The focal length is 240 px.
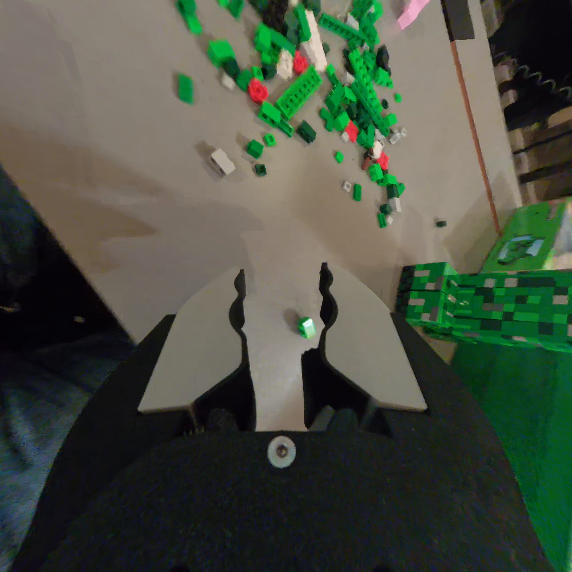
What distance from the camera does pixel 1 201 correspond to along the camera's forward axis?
21.6 cm

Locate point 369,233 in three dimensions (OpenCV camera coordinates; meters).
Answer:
(0.092, -0.059, 0.266)

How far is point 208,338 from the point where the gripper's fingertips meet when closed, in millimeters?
73

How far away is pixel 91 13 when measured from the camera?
139mm

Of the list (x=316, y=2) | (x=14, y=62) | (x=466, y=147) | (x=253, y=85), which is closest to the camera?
(x=14, y=62)

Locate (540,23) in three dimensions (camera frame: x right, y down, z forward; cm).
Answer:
(116.0, -119.2, 109.2)

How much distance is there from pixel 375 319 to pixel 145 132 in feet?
0.581

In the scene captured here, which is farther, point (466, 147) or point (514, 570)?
point (466, 147)

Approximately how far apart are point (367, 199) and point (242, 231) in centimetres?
15.7

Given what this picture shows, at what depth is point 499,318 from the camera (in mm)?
227

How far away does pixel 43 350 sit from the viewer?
0.264m

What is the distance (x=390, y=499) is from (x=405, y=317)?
0.254 m

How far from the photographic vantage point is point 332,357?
7.5 cm

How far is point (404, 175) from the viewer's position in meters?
0.304

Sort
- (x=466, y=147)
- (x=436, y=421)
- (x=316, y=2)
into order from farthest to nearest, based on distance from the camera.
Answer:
1. (x=466, y=147)
2. (x=316, y=2)
3. (x=436, y=421)

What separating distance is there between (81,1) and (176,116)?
0.069m

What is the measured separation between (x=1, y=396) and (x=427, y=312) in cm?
41.8

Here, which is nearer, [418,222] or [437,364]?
[437,364]

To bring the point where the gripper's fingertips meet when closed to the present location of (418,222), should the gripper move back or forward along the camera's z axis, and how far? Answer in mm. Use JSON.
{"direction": "forward", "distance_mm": 174}

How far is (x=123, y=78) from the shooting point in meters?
0.147

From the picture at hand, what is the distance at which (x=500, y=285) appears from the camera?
23.5cm

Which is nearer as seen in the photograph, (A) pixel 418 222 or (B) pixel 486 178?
(A) pixel 418 222

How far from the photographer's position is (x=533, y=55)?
110.5cm

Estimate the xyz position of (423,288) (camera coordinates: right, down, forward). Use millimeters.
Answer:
(152, 3, 264)

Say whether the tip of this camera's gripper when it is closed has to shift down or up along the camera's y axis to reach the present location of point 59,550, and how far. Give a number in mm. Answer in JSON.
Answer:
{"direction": "down", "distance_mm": 51}

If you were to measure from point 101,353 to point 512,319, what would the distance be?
0.426m

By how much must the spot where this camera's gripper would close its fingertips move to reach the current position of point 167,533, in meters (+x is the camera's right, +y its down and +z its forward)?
(-0.018, 0.050, -0.104)
